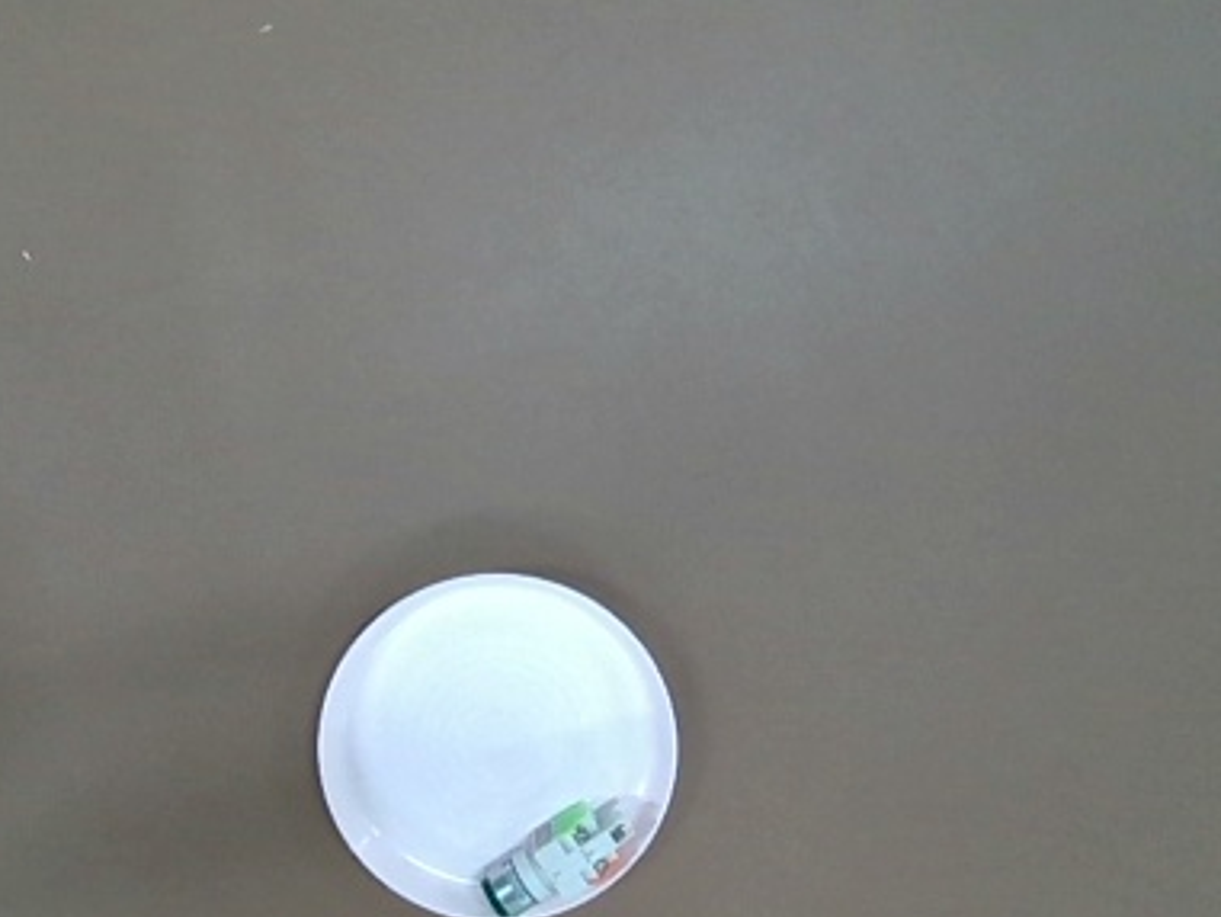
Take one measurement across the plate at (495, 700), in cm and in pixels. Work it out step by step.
Real size: about 18.5 cm
Edge pixels: (318, 748), (677, 748)
Size in the image = 677 - 318 = 359 px
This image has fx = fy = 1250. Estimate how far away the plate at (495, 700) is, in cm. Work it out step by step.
Distance = focal length * real size / size in the image = 1250 * 18.5 / 359 = 64.4 cm
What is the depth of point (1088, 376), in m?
0.63
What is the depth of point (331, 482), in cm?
64.0
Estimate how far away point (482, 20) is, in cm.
61.5
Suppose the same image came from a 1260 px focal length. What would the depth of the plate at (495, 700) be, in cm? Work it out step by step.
Distance = focal length * real size / size in the image = 1260 * 18.5 / 359 = 64.9 cm
